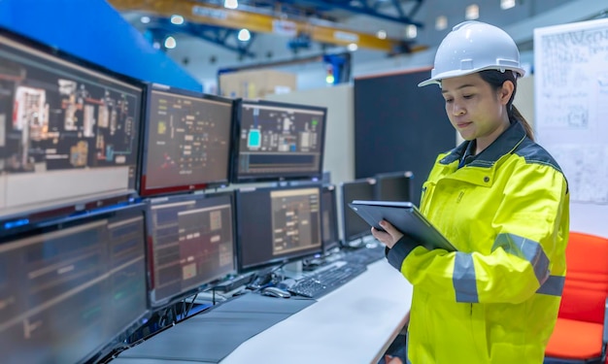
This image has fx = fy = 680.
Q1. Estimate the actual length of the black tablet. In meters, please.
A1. 0.28 m

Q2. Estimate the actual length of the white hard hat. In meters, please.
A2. 0.27 m

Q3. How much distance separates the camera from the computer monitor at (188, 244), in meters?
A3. 2.18 m

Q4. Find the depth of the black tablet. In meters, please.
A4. 1.71 m

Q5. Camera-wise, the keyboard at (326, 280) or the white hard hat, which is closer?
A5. the white hard hat

